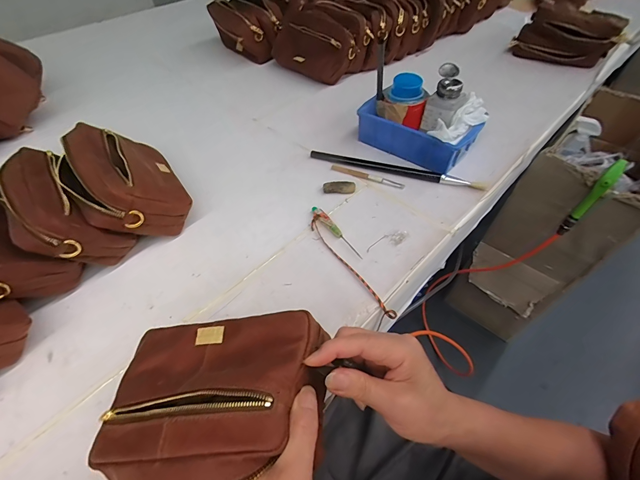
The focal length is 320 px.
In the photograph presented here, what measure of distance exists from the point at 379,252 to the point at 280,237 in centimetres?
14.5

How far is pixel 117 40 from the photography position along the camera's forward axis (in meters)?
0.837

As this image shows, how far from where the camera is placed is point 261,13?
32.33 inches

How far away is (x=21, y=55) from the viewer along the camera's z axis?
0.662 metres

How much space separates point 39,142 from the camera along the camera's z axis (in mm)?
655

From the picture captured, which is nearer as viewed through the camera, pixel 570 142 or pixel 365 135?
pixel 365 135

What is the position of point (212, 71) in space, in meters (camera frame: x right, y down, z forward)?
(-0.293, -0.460, 0.878)

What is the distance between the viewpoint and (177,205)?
446 millimetres

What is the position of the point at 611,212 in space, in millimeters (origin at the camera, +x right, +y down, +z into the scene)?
(606, -56, 667)

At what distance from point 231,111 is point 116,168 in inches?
14.63

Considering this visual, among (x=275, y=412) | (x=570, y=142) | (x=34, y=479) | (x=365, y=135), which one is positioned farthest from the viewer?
(x=570, y=142)

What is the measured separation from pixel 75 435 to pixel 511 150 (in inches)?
32.03

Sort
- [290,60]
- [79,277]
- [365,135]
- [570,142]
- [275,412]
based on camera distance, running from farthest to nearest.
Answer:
[570,142] > [290,60] > [365,135] > [79,277] > [275,412]

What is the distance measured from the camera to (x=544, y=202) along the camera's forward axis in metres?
0.767

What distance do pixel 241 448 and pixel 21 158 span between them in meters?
0.484

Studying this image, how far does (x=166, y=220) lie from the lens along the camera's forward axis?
0.439 meters

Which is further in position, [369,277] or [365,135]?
[365,135]

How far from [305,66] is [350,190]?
444mm

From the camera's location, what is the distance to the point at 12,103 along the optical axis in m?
0.639

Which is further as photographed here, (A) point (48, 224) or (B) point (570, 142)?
(B) point (570, 142)

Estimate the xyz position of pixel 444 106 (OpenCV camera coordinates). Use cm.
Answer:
(21.3, -22.9, 55.0)

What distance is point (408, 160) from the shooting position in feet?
1.915

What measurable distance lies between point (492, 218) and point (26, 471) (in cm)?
100.4
